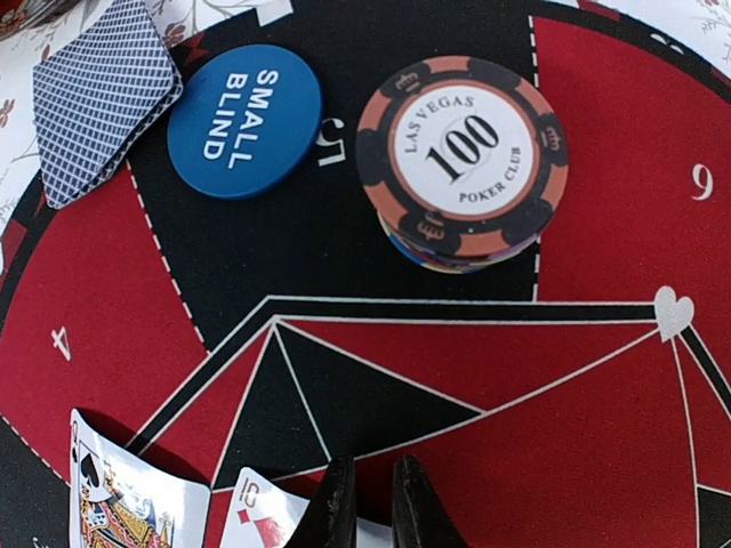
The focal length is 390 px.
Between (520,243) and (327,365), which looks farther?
(327,365)

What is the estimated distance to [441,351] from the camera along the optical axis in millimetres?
94

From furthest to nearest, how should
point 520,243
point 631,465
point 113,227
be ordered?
point 113,227, point 631,465, point 520,243

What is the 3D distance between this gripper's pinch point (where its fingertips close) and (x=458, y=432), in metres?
0.025

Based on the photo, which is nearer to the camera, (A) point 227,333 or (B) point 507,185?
(B) point 507,185

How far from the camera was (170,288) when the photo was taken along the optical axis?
102mm

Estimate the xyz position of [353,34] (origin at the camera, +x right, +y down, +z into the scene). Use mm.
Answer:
(-4, -71, 102)

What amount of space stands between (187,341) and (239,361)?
17 mm

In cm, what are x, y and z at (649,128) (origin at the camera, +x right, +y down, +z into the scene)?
(8.5, -4.3, 9.1)

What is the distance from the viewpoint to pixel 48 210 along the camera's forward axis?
0.110 m

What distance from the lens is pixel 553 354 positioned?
0.298ft

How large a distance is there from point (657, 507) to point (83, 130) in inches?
8.84

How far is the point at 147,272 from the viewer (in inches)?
4.08

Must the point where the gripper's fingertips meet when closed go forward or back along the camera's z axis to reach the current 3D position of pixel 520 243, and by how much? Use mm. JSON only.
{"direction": "back", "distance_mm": 29}

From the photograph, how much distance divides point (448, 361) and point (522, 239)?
0.041m

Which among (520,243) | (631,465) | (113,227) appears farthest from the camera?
(113,227)

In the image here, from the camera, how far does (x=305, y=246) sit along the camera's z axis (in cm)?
9.9

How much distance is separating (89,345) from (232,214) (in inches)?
2.69

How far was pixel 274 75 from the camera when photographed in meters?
0.099

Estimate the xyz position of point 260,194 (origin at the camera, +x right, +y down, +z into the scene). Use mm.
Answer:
(-28, -21, 100)

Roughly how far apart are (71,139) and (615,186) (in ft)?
0.565

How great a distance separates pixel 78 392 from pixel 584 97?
0.188 meters

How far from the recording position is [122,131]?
98 millimetres

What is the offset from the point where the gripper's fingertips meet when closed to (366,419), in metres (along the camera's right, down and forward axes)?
(-0.002, -0.015, 0.001)

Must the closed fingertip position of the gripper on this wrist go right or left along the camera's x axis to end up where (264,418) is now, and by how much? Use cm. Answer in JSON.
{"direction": "left", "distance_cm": 2.9}

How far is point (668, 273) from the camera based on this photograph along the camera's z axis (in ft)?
0.289
